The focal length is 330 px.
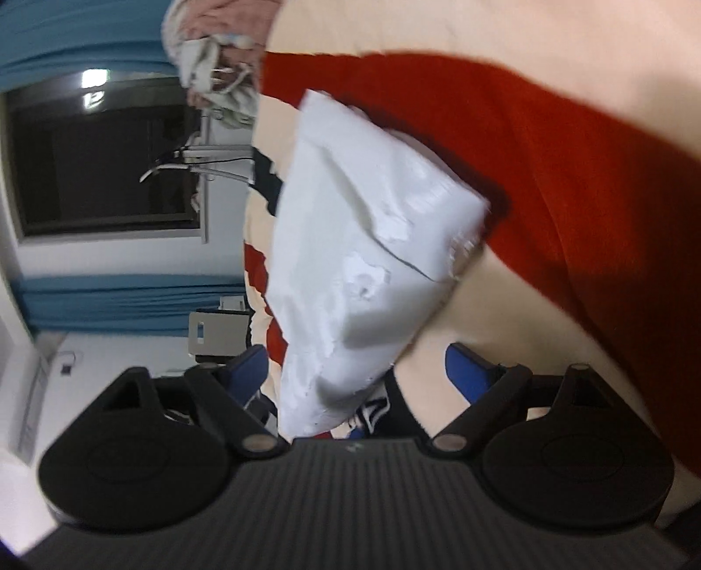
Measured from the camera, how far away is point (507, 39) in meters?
0.110

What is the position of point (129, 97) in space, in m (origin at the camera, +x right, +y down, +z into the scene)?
(-1.301, -1.000, 1.327)

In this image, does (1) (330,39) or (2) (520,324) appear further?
(1) (330,39)

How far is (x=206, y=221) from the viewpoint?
6.086ft

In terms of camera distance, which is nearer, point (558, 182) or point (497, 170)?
point (558, 182)

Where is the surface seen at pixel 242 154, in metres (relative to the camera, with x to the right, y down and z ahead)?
(-0.546, -0.565, 1.428)

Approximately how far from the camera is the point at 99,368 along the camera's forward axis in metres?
1.631

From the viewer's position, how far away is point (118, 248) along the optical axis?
1.722m

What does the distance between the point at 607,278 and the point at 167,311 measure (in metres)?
2.374

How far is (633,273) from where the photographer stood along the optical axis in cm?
8.0

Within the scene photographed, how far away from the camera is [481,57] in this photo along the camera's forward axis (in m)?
0.125

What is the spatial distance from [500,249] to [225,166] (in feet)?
5.383

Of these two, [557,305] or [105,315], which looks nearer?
[557,305]

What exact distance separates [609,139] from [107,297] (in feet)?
8.041

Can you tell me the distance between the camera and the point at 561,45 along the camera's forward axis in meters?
0.087

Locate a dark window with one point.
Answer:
(101, 158)

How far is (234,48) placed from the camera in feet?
3.088

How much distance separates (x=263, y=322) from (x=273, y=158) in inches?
12.98

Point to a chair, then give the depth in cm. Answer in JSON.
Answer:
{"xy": [219, 333], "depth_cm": 152.3}
